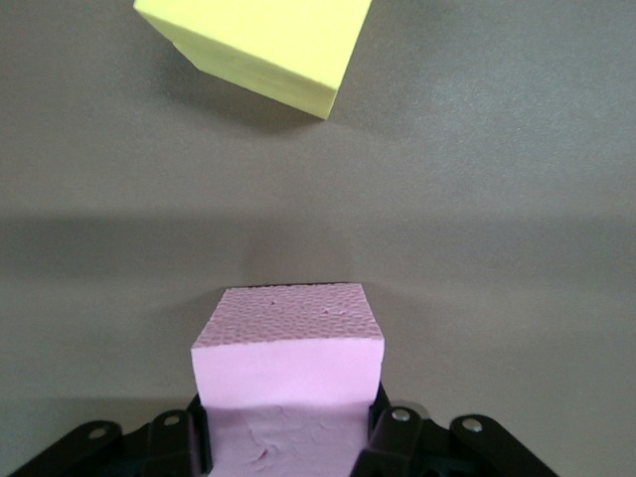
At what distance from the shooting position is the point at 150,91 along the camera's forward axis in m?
0.17

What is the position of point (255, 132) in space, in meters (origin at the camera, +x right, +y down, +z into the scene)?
(-0.028, -0.047, 0.169)

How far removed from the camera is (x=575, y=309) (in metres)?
0.19

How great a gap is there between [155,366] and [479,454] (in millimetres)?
151

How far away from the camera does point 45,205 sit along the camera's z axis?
172 mm

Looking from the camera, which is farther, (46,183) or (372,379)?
(46,183)

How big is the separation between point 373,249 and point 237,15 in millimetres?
110

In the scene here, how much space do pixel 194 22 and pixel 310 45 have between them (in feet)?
0.11

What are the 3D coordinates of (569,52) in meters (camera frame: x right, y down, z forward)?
(0.110, -0.083, 0.168)

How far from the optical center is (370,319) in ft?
0.44

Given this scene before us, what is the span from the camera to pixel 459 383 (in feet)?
0.63

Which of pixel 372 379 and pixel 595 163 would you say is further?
pixel 595 163

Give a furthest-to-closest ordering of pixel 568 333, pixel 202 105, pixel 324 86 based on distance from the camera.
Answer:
pixel 568 333 → pixel 202 105 → pixel 324 86

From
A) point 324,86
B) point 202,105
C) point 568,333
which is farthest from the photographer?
point 568,333

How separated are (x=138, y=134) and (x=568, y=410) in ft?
0.82

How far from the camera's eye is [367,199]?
17.5 cm

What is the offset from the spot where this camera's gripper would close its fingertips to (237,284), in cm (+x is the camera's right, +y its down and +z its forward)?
(-2.8, -3.9, 1.6)

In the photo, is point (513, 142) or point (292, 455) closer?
point (292, 455)

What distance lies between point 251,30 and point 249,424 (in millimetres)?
117

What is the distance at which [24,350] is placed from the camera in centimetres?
18.3

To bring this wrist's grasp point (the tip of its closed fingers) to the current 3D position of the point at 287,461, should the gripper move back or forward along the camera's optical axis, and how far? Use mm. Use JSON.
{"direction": "back", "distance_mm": 41}

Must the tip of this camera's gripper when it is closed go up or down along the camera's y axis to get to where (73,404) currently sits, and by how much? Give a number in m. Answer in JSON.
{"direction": "down", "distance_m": 0.022}

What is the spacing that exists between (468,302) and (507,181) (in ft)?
0.20

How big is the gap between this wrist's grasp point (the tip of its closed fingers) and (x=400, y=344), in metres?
0.06

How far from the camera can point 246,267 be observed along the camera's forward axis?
179mm

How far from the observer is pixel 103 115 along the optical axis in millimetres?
167

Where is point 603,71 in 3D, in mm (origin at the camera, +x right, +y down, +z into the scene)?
(126, -75, 169)
